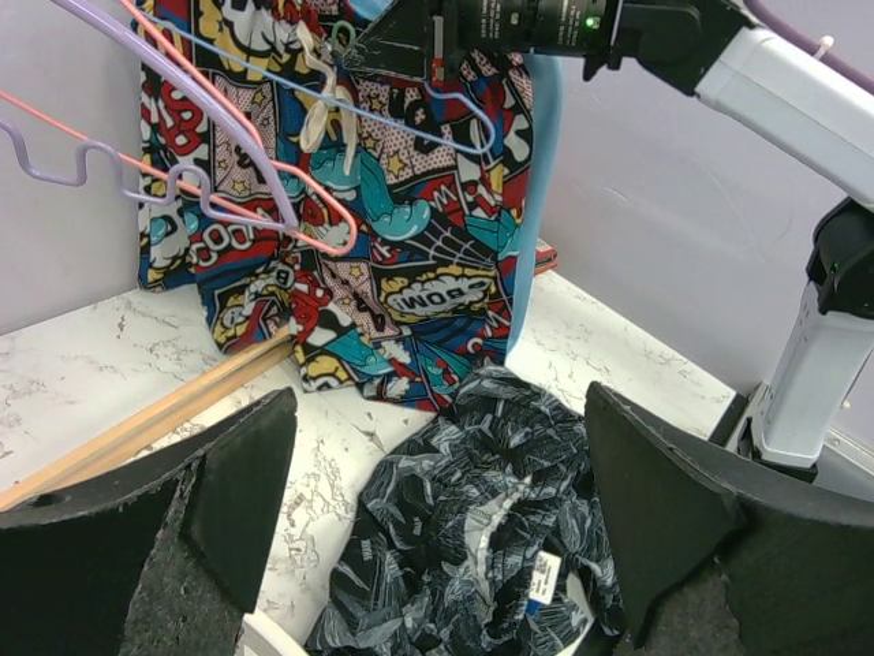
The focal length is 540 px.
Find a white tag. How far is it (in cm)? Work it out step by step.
Location: (548, 563)
Edges: (539, 602), (549, 554)
Span in the image = √((549 − 539)² + (602 − 554)²) = 49 px
Real span ≈ 4.5 cm
Distance = focal length × real span ÷ span in the image = 540 × 4.5 ÷ 49 = 49.6 cm
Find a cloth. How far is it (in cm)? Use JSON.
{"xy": [489, 485], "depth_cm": 60.0}
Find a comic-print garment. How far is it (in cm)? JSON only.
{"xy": [392, 317], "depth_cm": 71.9}
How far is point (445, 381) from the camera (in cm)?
72.9
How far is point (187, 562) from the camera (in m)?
0.086
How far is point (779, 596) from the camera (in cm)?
6.3
